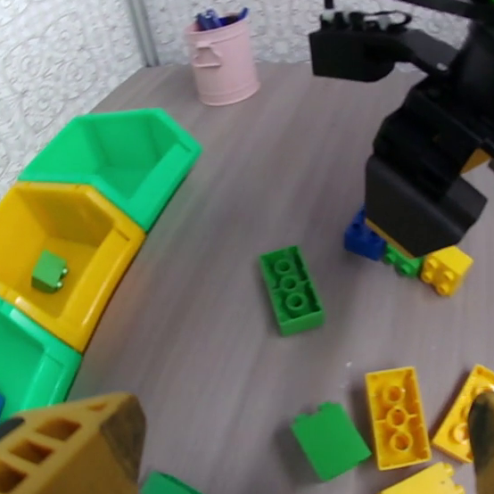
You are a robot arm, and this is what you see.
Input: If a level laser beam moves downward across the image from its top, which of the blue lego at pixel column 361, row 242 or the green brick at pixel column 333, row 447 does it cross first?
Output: the blue lego
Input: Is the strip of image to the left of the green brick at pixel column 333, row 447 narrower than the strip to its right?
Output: no
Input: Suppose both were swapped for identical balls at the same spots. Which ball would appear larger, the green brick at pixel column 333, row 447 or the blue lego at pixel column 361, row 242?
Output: the green brick
